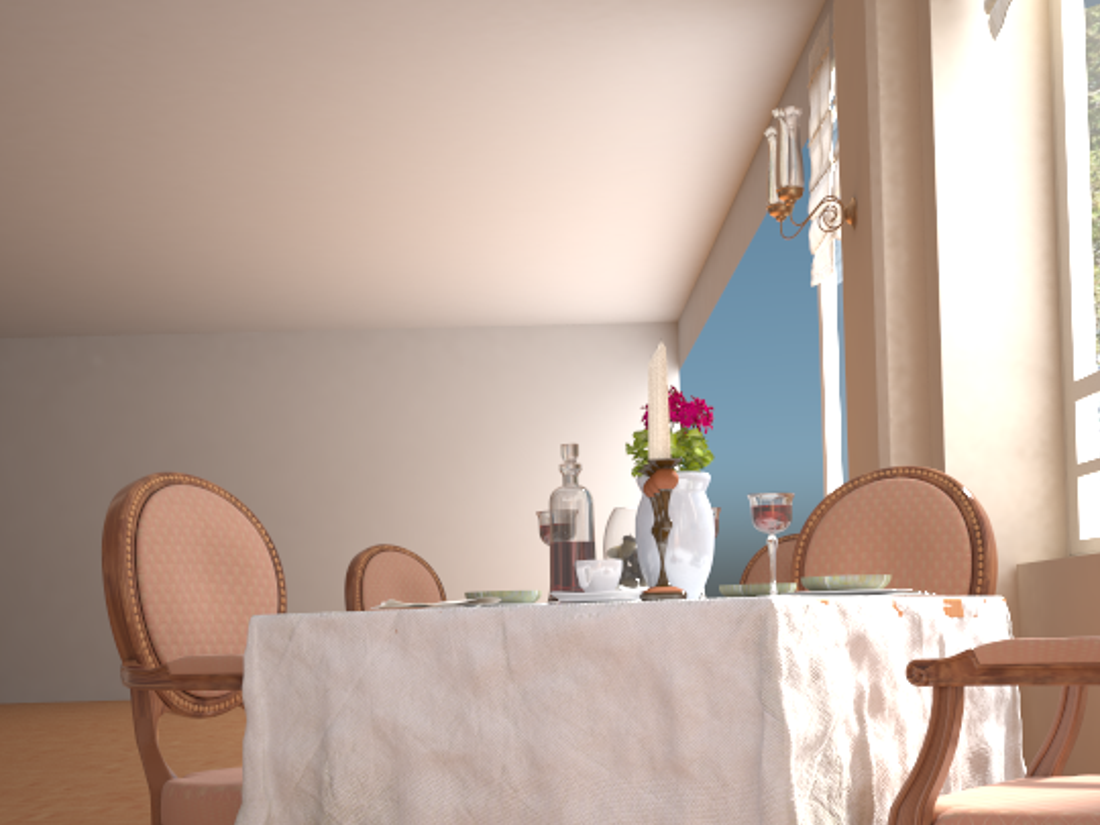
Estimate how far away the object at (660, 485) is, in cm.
229.0
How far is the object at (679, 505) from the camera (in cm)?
247.6
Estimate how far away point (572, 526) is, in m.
2.46
